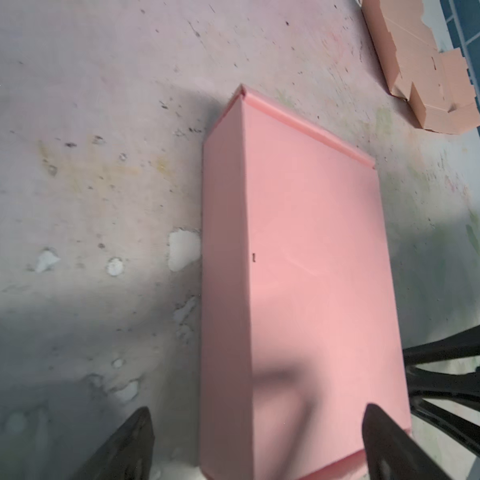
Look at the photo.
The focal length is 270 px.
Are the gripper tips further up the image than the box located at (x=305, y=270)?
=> no
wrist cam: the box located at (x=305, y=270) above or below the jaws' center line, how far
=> up: 31 mm
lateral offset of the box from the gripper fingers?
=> right: 23 mm
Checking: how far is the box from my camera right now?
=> approx. 118 mm
